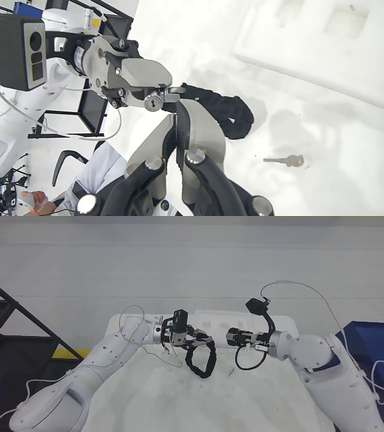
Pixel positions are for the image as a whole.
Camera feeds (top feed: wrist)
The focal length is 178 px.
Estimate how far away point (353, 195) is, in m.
0.256
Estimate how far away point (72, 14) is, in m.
0.292
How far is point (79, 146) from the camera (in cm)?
232.8
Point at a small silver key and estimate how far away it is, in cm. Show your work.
Pixel: (285, 160)
Edge pixels: (263, 160), (304, 160)
Size in the image = 304 - 263 = 41 px
Actual size ≈ 7.0 cm
Depth = focal length × actual size / size in the image = 178 × 7.0 / 41 = 30.4 cm
